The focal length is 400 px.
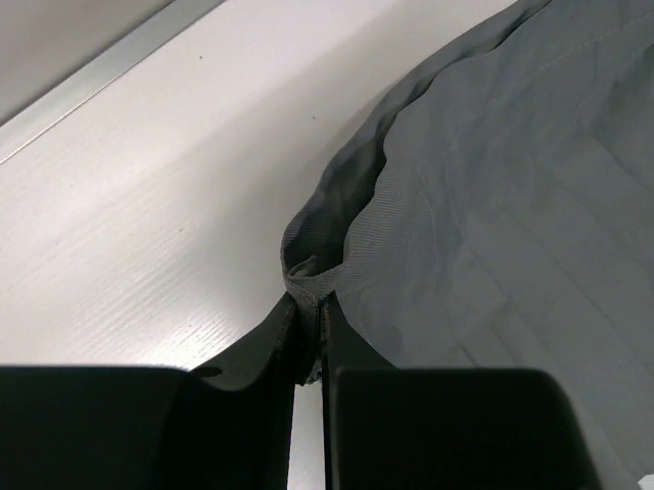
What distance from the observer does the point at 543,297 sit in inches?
11.21

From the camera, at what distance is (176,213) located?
0.28 m

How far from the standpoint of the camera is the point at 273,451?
6.4cm

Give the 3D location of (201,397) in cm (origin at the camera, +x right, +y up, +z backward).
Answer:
(-1.2, -1.5, -4.0)

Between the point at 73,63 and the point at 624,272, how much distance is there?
0.41 meters

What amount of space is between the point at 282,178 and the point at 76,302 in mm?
164

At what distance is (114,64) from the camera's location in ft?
0.90

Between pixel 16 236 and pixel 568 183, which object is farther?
pixel 568 183

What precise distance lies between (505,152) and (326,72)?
0.14 metres

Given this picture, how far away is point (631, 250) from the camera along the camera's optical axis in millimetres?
284

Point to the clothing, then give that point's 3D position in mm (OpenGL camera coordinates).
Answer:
[511, 204], at (136, 33, -294)

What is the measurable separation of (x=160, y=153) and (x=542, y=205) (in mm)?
278

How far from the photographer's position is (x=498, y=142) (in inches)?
11.30

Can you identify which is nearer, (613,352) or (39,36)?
(39,36)

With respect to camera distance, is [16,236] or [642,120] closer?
[16,236]

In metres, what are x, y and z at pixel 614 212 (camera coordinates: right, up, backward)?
(0.210, 0.026, -0.289)

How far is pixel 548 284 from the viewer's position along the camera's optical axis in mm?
287

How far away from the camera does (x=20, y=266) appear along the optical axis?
0.861 ft
